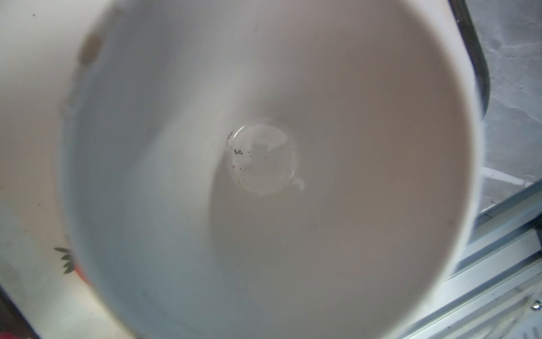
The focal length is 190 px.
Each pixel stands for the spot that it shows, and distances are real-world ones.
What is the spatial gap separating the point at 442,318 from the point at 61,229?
32.0cm

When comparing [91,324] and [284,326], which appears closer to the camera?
[284,326]

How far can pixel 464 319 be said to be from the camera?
0.172 metres

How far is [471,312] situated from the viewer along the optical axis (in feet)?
0.565

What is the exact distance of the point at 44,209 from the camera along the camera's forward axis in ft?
0.436

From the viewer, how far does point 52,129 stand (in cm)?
12.9

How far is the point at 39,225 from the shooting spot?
134 millimetres

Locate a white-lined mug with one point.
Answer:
[263, 176]

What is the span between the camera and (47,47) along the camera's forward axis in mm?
124

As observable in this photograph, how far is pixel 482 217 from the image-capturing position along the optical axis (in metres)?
0.171

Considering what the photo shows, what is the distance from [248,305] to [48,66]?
0.601 feet

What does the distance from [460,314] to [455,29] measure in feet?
0.727

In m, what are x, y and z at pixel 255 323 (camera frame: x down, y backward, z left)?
(0.048, -0.062, 0.003)

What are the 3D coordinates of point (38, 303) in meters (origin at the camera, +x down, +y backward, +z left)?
(0.092, -0.135, 0.161)

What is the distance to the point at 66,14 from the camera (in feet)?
0.402

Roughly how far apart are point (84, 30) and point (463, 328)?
0.375m

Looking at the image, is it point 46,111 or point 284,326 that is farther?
point 46,111
